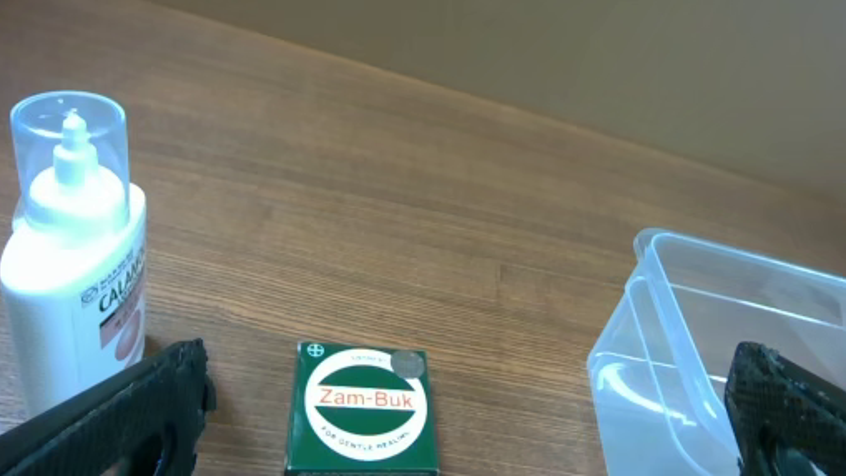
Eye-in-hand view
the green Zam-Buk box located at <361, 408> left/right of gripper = left
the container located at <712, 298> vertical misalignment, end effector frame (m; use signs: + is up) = -0.130
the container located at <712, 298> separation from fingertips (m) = 0.263
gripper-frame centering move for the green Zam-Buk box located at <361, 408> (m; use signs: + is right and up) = -0.049, -0.125
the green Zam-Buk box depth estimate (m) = 0.239
